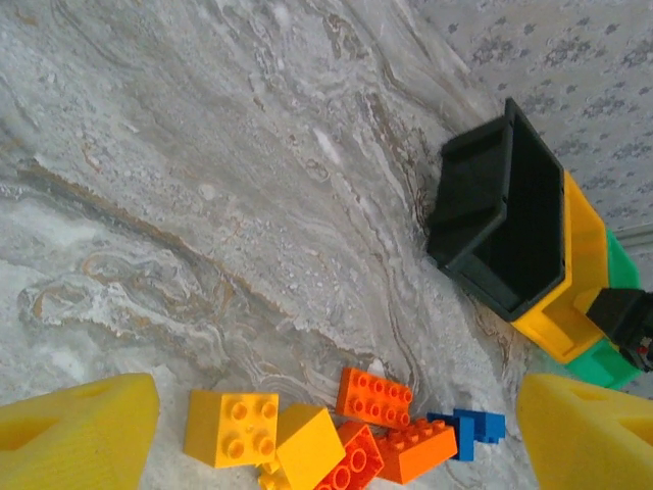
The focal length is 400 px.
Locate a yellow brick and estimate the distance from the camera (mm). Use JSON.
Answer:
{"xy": [235, 427], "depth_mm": 187}

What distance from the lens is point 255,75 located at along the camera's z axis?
0.287m

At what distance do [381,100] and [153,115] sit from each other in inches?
8.65

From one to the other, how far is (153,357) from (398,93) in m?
0.329

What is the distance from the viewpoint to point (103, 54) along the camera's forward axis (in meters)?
0.220

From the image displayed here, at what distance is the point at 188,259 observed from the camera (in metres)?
0.228

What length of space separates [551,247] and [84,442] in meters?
0.419

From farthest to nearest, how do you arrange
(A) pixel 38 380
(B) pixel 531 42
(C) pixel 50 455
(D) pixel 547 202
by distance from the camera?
(B) pixel 531 42, (D) pixel 547 202, (A) pixel 38 380, (C) pixel 50 455

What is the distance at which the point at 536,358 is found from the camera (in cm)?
47.3

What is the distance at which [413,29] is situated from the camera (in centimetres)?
44.8

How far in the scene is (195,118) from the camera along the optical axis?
24.8 centimetres

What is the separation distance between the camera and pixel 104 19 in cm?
22.4

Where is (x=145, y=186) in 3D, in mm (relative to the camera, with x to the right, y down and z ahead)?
(-103, -33, 220)

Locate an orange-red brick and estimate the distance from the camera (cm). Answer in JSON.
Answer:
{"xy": [374, 396], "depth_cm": 28.4}

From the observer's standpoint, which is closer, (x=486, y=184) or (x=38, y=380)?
(x=38, y=380)

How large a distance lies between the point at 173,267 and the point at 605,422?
205mm

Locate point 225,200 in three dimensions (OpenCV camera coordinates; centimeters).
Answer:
(-6.6, -2.8, 25.1)

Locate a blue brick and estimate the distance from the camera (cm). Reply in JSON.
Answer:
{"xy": [480, 424], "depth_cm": 33.0}

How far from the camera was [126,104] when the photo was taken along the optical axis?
0.729 ft

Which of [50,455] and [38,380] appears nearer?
[50,455]
